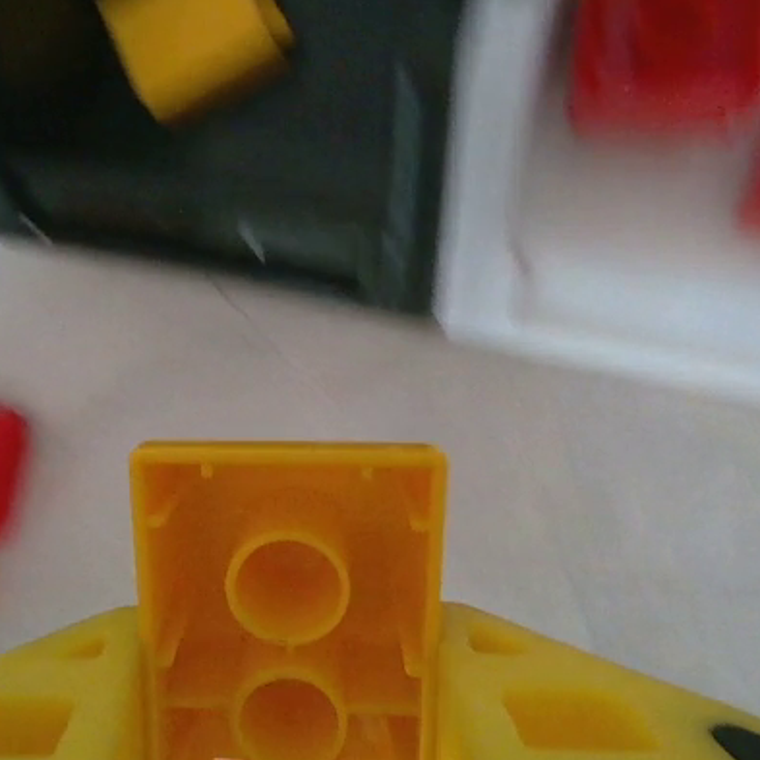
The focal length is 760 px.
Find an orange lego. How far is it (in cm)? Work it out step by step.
Position in the image: (291, 561)
Opposite edges: (140, 633), (438, 633)
Size in the image = 438 - 140 = 298 px
True size: about 3.1 cm
Depth = focal length * true size / size in the image = 760 * 3.1 / 298 = 7.9 cm
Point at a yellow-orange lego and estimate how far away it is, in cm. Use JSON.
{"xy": [196, 22], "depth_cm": 19.9}
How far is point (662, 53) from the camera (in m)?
0.152
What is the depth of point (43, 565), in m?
0.233
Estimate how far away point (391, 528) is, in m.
0.079
